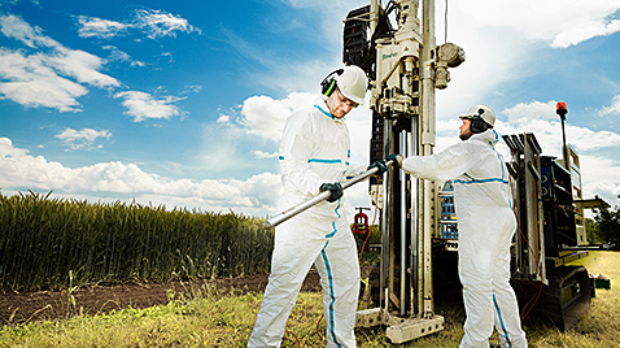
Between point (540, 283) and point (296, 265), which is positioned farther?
point (540, 283)

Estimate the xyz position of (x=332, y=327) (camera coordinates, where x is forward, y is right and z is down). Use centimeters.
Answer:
(301, 18, 117)

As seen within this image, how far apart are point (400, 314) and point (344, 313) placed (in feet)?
3.83

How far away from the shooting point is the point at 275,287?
2696mm

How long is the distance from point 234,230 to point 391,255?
4.62 meters

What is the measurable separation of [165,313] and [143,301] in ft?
3.27

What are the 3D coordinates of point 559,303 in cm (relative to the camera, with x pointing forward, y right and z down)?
(403, 261, 135)

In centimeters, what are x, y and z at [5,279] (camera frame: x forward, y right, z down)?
(530, -397, 138)

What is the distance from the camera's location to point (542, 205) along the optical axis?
4.20 meters

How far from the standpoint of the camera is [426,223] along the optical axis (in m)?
3.94

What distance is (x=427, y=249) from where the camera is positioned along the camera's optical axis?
3908mm

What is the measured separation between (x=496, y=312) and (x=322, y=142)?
86.4 inches

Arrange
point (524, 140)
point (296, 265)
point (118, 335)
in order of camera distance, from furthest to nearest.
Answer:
point (524, 140)
point (118, 335)
point (296, 265)

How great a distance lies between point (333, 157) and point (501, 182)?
1586 millimetres

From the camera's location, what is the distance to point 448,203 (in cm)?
451

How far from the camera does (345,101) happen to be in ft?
10.0

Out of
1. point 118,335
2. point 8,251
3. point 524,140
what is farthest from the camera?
point 8,251

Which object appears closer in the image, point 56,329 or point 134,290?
point 56,329

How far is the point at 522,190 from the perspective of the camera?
13.6ft

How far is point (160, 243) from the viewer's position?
6.83m

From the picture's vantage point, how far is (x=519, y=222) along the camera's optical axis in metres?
3.97

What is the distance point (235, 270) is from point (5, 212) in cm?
388

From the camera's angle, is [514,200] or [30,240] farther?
[30,240]
